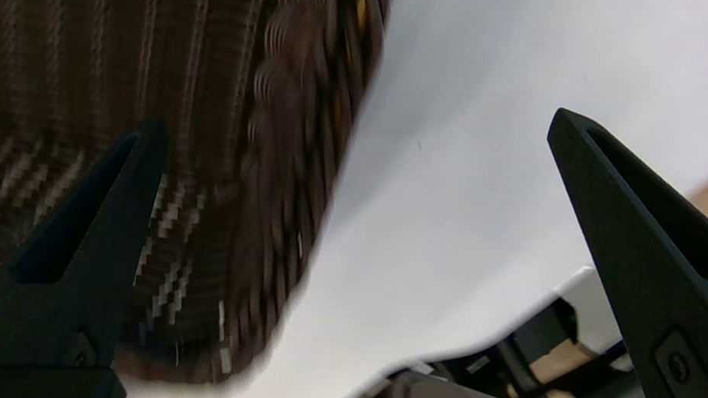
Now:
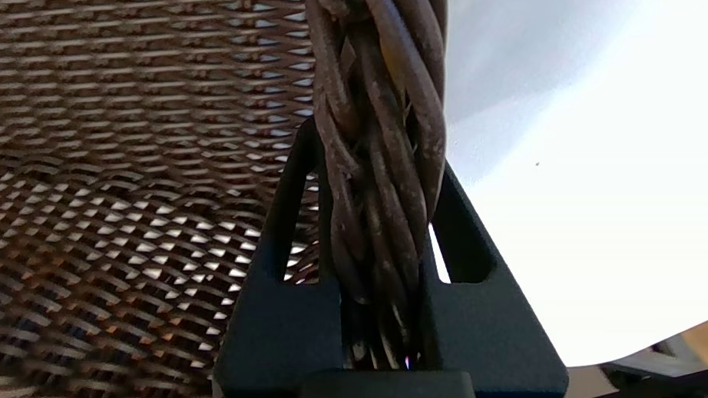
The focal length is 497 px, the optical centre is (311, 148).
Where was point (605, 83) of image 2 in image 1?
[471, 107]
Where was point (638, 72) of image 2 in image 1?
[496, 99]
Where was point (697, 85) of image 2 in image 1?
[540, 113]
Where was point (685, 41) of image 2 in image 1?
[529, 76]
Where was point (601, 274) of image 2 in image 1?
[474, 292]
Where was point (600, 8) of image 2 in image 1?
[465, 43]
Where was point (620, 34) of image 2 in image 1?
[481, 65]
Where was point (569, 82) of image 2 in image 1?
[443, 105]
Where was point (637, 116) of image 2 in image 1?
[497, 138]
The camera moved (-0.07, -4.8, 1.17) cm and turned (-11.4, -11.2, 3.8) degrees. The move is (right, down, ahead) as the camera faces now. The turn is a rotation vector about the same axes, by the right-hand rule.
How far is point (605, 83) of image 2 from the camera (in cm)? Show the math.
Same point in image 1: (471, 107)
Lens distortion: small
Corrected for the turn = (471, 107) rotated by (11.4, 11.2, -3.8) degrees = (590, -20)
Parallax in y = -20 − 83 = -103 px
Pixels from centre = -20 − 148 = -168 px
Depth = (focal length × move down − pixels from centre × move ahead) ÷ parallax = (497 × (-4.8) − (-168) × 1.17) ÷ (-103) = (-2385.6 − (-196.56)) ÷ (-103) = -2189.04 ÷ (-103) = 21.3 cm
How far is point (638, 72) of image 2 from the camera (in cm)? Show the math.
Same point in image 1: (496, 99)
Lens distortion: small
Corrected for the turn = (496, 99) rotated by (11.4, 11.2, -3.8) degrees = (621, -33)
Parallax in y = -33 − 72 = -105 px
Pixels from centre = -33 − 148 = -181 px
Depth = (focal length × move down − pixels from centre × move ahead) ÷ parallax = (497 × (-4.8) − (-181) × 1.17) ÷ (-105) = (-2385.6 − (-211.77)) ÷ (-105) = -2173.83 ÷ (-105) = 20.7 cm
